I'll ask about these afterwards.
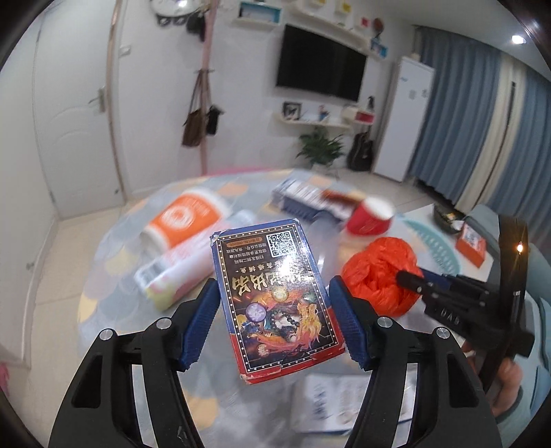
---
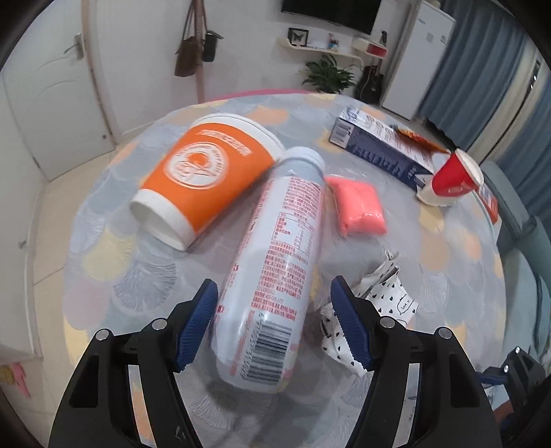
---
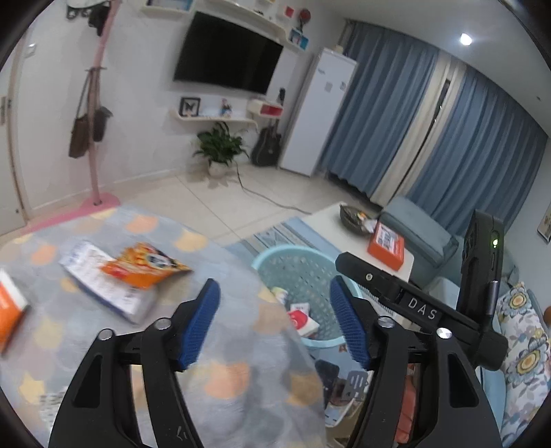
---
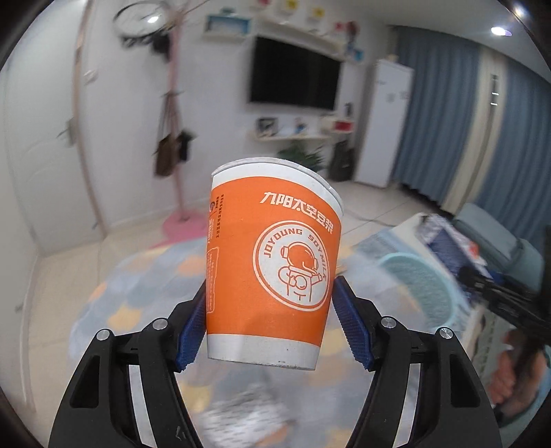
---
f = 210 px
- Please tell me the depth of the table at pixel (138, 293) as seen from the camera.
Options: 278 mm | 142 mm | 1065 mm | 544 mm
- 278 mm
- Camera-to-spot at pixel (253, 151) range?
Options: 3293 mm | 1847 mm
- 1847 mm
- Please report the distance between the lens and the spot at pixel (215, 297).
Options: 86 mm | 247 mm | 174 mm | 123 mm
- 86 mm
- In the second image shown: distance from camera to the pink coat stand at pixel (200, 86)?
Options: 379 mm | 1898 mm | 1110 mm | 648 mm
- 1110 mm
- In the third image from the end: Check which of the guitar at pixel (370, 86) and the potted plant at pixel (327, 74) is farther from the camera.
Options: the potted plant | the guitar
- the guitar
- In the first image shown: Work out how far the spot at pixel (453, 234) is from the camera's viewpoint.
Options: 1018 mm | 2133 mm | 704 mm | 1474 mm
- 1018 mm
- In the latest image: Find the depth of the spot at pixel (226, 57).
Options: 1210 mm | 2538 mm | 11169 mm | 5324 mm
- 1210 mm
